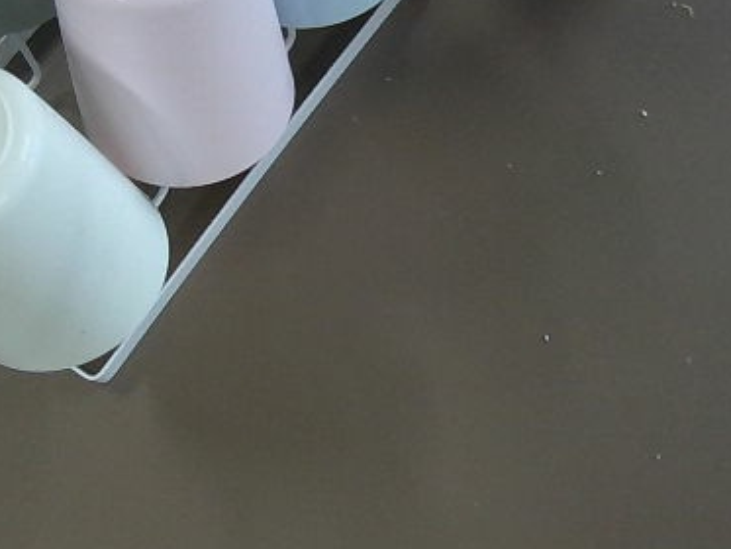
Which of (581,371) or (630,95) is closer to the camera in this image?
(581,371)

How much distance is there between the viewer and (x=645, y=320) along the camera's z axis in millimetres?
383

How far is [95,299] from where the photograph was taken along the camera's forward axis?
0.275m

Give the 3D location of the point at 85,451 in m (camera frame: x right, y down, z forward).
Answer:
(-0.115, 0.073, 0.375)

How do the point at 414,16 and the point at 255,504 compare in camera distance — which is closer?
the point at 255,504

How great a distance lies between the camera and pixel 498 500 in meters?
0.369

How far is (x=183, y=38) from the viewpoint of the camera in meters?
0.255

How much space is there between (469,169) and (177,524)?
0.193 metres

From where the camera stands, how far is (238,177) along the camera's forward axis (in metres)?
0.399

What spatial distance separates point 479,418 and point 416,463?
0.104 ft

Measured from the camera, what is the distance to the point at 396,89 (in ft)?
1.333

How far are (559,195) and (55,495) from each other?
245mm

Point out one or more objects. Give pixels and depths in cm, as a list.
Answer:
- cup rack (214, 230): 38.9 cm

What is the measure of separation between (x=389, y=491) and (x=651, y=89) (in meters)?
0.209

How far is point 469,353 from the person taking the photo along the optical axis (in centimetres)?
38.1

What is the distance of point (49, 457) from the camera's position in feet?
1.231

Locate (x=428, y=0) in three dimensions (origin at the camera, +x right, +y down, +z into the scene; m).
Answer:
(0.029, -0.124, 0.415)
